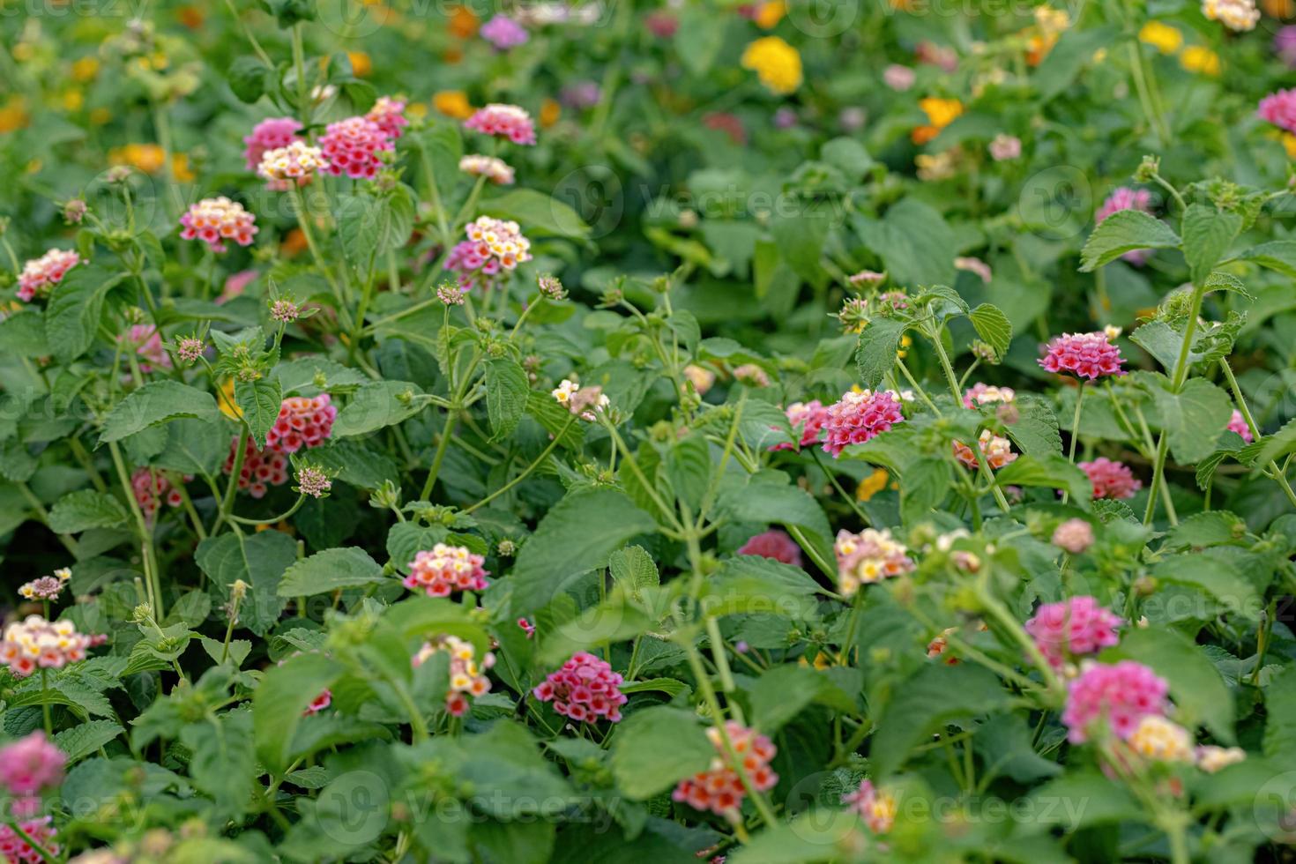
Of the two, the pink flower cluster at pixel <1112, 698> and the magenta flower cluster at pixel <584, 689>, which is closest to the camera? Use a full sentence.

Between the pink flower cluster at pixel <1112, 698> and the magenta flower cluster at pixel <584, 689>, the one that comes first in depth is the pink flower cluster.

Width of the magenta flower cluster at pixel <584, 689> please. Use a full sentence.

For the magenta flower cluster at pixel <584, 689>, the width is 3.1 cm.

How long is the pink flower cluster at pixel <1112, 698> please? Use a full sentence.

The span of the pink flower cluster at pixel <1112, 698> along its longest direction is 3.3 cm.

i need the depth for the green leaf at pixel <573, 543>
Use a full sentence.

The green leaf at pixel <573, 543> is at a depth of 65.2 cm.

